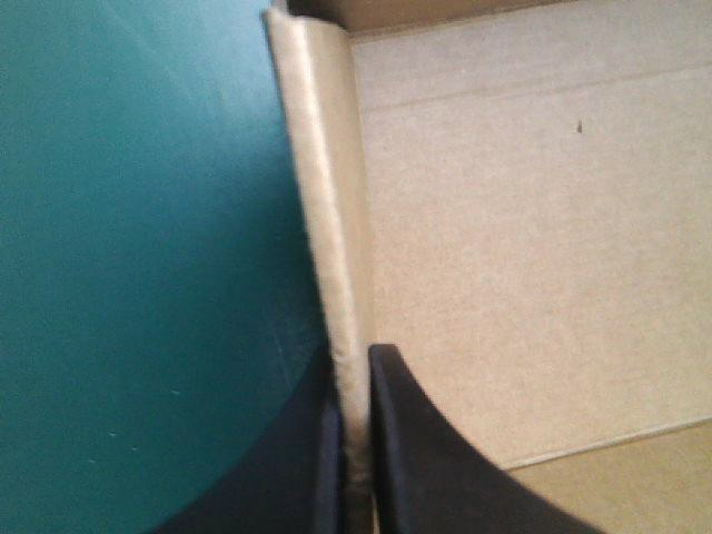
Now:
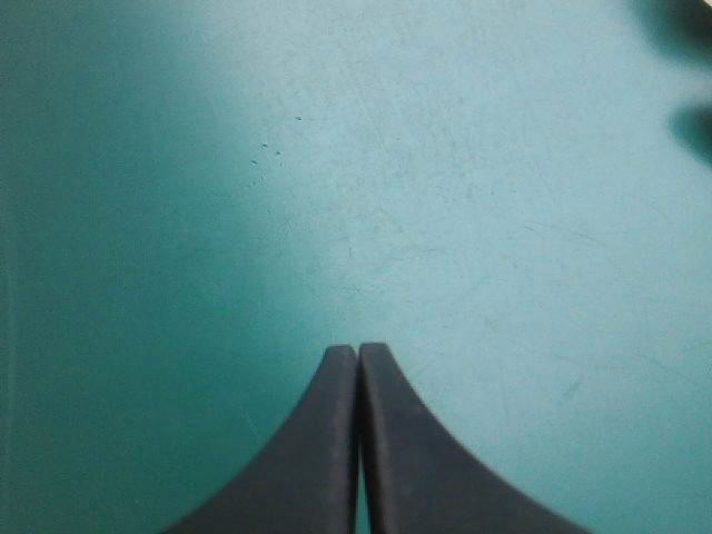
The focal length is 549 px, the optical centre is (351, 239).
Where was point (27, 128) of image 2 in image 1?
out of view
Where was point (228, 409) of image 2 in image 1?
out of view
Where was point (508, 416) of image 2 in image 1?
out of view
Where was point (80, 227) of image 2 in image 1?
out of view
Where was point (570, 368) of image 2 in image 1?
out of view
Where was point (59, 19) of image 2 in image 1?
out of view
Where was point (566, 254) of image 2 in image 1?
out of view
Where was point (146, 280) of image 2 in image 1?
out of view
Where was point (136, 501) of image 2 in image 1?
out of view
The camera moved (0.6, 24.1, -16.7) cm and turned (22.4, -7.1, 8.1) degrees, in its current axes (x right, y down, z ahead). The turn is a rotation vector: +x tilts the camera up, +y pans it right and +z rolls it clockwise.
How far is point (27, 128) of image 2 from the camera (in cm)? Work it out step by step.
In image 1: out of view, so can't triangulate
Estimated depth ≈ 35.8 cm
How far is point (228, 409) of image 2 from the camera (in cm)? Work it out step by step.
In image 1: out of view, so can't triangulate
Estimated depth ≈ 31.5 cm
